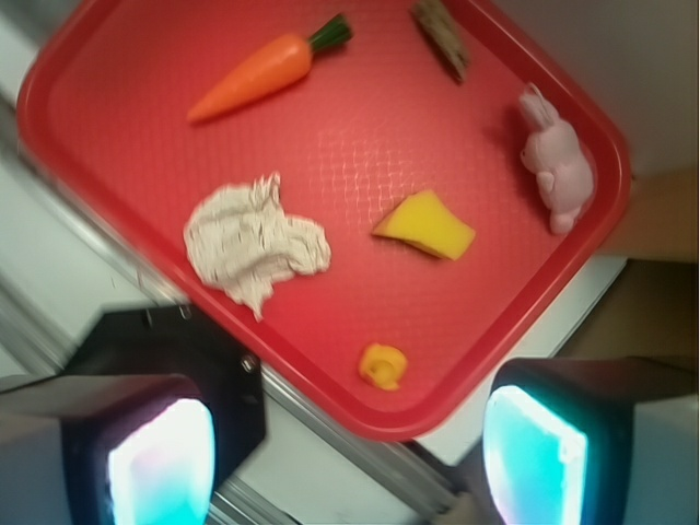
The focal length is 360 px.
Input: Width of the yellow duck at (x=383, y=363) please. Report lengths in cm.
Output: ~3.2 centimetres
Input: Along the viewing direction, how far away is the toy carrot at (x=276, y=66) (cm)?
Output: ~24.7 centimetres
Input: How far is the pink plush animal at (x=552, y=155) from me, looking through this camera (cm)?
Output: ~24.8 centimetres
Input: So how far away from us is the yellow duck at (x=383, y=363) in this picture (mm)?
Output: ~262 millimetres
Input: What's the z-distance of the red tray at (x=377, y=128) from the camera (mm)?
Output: ~268 millimetres
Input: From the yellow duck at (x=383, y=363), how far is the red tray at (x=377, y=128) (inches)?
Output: ~6.9 inches
